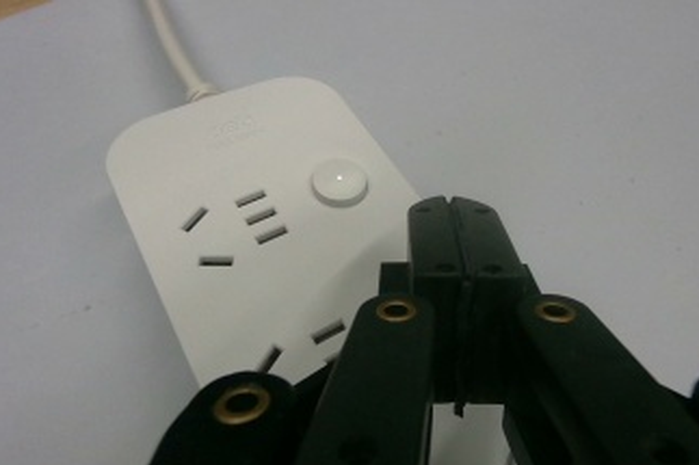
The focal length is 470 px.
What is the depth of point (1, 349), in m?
0.126
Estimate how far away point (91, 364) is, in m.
0.126
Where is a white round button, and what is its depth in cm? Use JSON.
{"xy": [340, 182], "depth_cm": 12.5}
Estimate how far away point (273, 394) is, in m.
0.063
